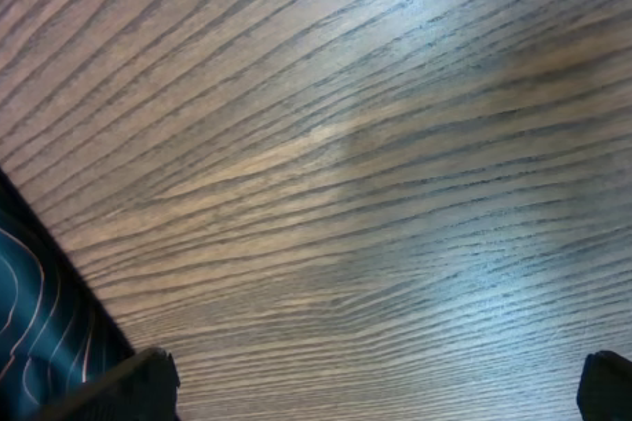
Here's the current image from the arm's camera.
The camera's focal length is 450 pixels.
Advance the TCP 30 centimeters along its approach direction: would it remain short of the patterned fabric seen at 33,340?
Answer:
No.
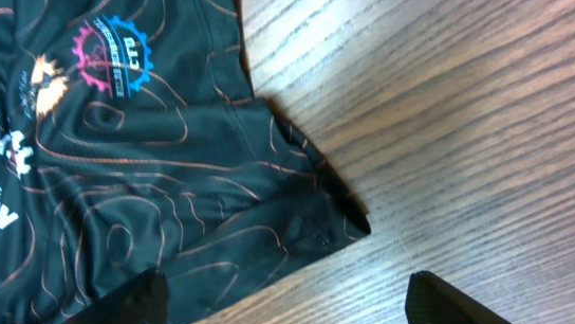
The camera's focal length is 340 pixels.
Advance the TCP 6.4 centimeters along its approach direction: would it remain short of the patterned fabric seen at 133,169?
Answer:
Yes.
